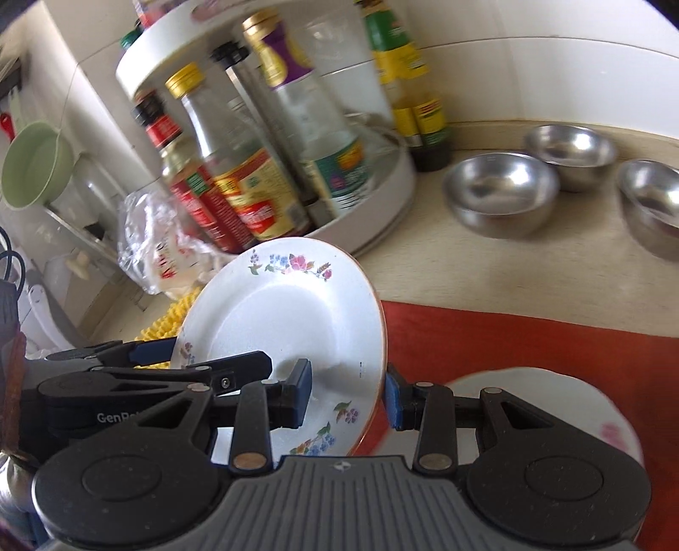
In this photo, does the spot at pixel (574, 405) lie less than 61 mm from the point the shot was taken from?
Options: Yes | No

No

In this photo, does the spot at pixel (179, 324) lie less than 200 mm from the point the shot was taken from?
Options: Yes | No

No

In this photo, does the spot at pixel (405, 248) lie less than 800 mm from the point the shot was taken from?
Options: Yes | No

Yes

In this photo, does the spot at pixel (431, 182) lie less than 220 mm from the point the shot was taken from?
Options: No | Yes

No

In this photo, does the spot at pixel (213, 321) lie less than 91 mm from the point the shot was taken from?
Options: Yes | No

No

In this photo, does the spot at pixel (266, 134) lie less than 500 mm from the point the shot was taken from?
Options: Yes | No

Yes

